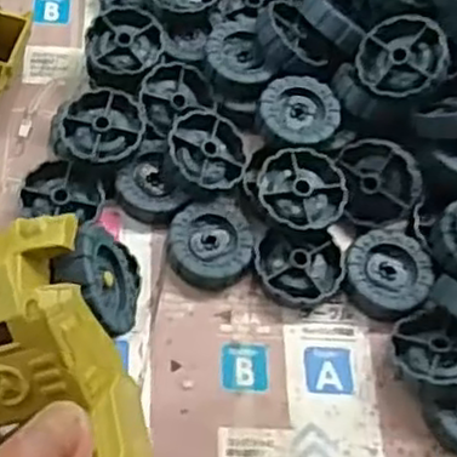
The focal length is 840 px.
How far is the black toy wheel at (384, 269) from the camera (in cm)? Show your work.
Edges: (389, 228), (389, 321)
True size ≈ 4.2 cm
Size in the image = 321 - 228 = 93 px
Distance = focal length · true size / size in the image = 840 · 4.2 / 93 = 37.9 cm
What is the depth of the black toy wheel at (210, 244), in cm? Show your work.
Edges: (216, 198), (215, 291)
True size ≈ 4.2 cm
Size in the image = √((216 - 215)² + (291 - 198)²) = 93 px
Distance = focal length · true size / size in the image = 840 · 4.2 / 93 = 37.9 cm
